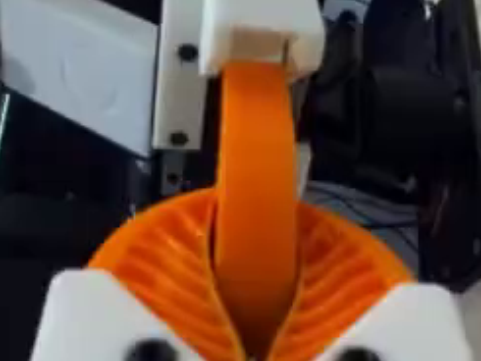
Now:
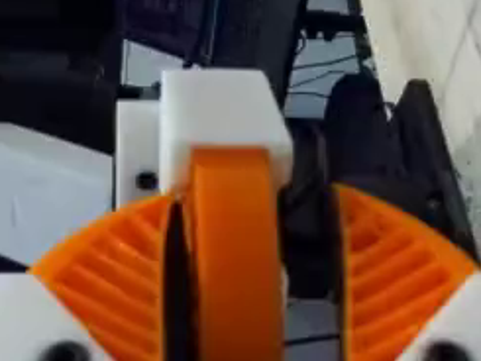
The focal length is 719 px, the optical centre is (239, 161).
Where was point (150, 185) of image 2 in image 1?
[190, 57]
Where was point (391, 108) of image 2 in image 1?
[431, 6]
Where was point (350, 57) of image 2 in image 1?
out of view
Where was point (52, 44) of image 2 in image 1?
out of view
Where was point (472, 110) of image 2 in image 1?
out of view
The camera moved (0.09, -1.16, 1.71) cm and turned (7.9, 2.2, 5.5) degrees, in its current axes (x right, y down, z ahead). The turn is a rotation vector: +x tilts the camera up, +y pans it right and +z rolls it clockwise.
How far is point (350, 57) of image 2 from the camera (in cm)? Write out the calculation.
Same point in image 1: out of view, so can't triangulate
Estimated depth ≈ 272.6 cm
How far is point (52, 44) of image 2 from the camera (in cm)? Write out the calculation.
Same point in image 1: out of view, so can't triangulate
Estimated depth ≈ 321.5 cm
